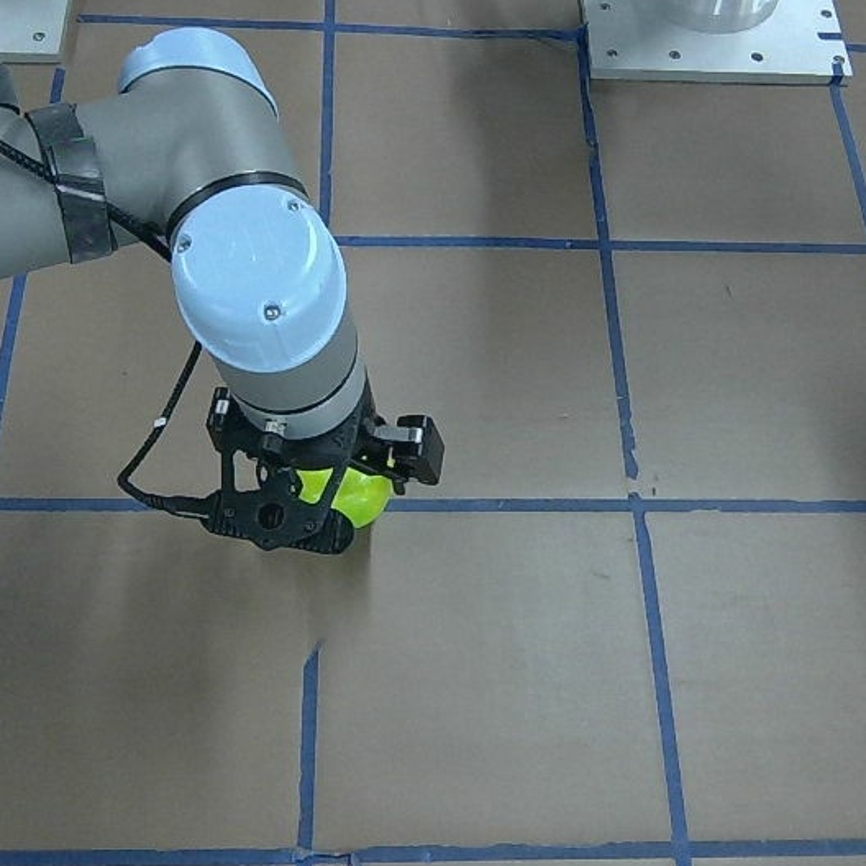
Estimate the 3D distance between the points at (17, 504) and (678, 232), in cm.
58.4
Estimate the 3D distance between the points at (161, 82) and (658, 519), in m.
0.497
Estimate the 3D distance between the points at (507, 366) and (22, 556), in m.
0.393
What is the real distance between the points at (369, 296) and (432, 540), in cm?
21.7
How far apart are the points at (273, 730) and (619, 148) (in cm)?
58.4
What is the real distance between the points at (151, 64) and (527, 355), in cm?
43.7
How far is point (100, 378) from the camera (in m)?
0.901
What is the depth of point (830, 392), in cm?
92.2
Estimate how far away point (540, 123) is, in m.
1.044
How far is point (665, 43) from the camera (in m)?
1.087
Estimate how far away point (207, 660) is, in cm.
79.4
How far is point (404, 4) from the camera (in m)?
1.109
